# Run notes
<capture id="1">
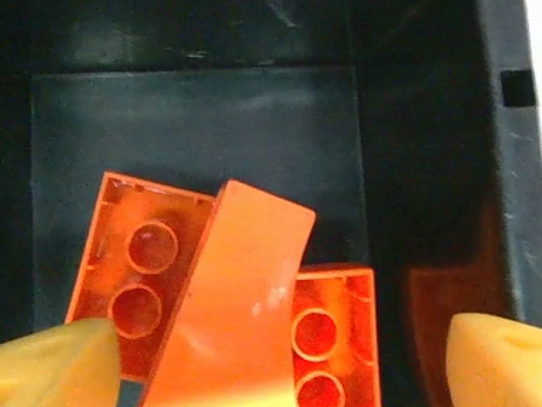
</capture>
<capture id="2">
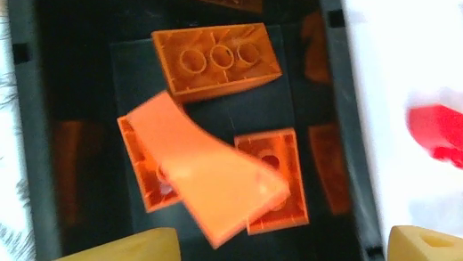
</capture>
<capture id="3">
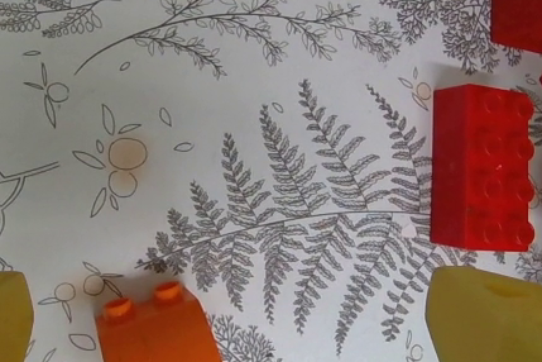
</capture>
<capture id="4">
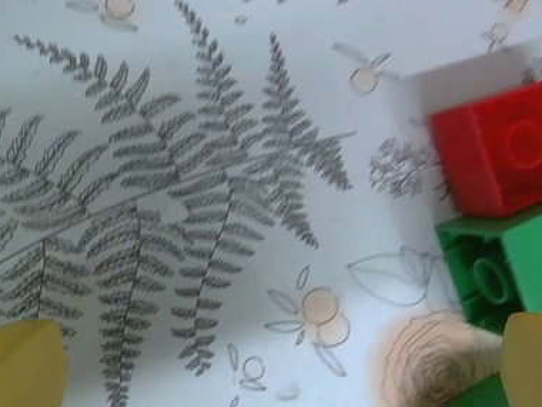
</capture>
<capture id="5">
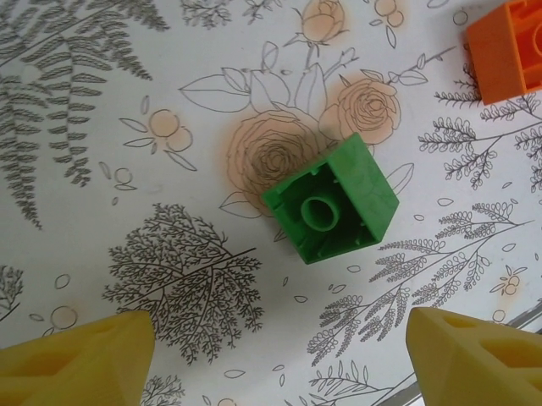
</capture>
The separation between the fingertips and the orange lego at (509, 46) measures 122 mm.
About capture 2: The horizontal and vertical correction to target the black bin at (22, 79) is 89 mm left and 32 mm up.
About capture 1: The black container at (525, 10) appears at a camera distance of 101 mm.
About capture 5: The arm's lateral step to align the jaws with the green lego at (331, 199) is 17 mm right.
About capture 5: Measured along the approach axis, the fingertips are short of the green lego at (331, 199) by 28 mm.
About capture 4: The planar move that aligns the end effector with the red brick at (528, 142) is 69 mm right and 4 mm up.
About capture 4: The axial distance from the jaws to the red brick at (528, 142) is 69 mm.
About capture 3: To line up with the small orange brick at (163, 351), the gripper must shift left.
